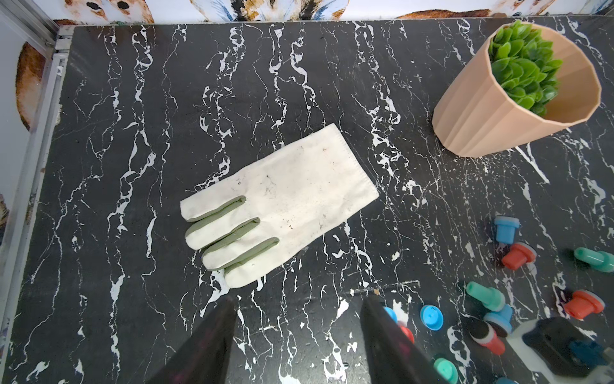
viewer distance to the spot at pixel (x=205, y=224) (inches)	11.1
the spot at pixel (x=231, y=226)/the spot at pixel (x=528, y=182) farther from lens	spot at pixel (x=528, y=182)
farther target (the spot at pixel (x=175, y=100), the spot at pixel (x=404, y=53))	spot at pixel (x=404, y=53)
the spot at pixel (x=424, y=240) range from camera (inches)	12.1
the spot at pixel (x=161, y=250) distance from lens (inches)	11.0
the spot at pixel (x=424, y=240) to the spot at pixel (x=528, y=182) straight line (inches)	8.2
